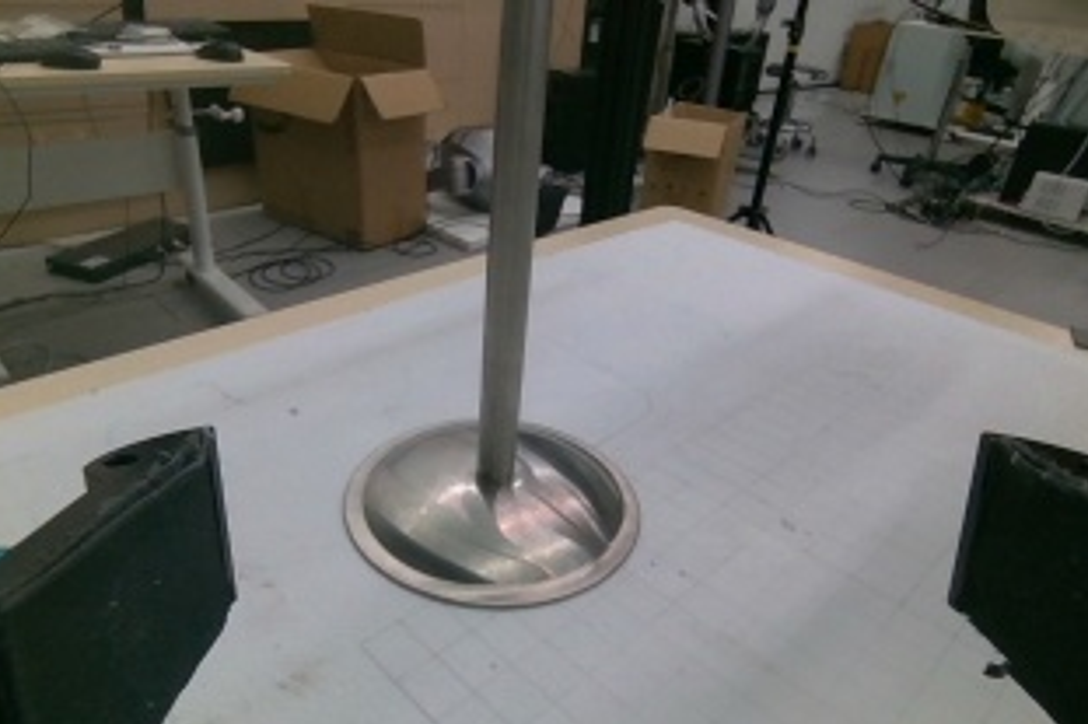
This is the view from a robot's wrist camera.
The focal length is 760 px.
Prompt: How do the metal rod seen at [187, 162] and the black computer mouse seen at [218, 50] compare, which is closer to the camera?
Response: The black computer mouse.

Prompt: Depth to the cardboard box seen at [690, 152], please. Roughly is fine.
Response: 272 centimeters.

